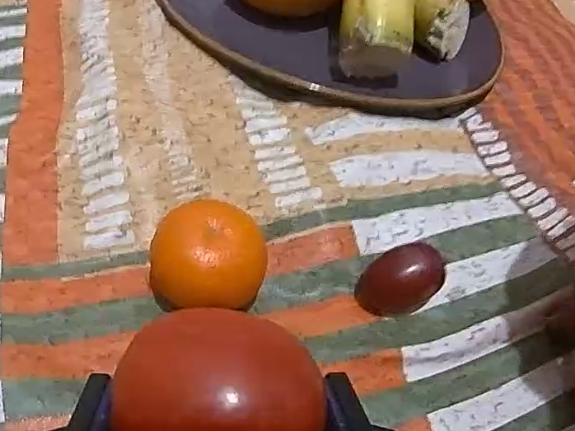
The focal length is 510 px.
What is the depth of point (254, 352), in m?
0.10
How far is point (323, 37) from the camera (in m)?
0.23
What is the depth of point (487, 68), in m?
0.22
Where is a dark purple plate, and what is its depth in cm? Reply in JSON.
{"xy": [295, 54], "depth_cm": 22.1}
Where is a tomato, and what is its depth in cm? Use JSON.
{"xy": [217, 400], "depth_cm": 9.3}
